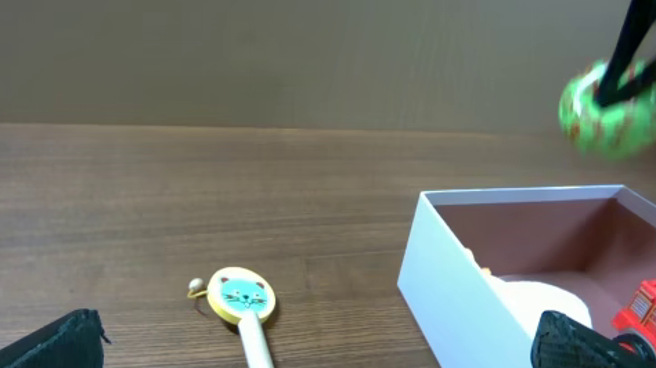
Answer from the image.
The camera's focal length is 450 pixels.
* **measured depth of the yellow disc:** 32 cm
* **the yellow disc horizontal offset from tool tip:** 6 cm to the left
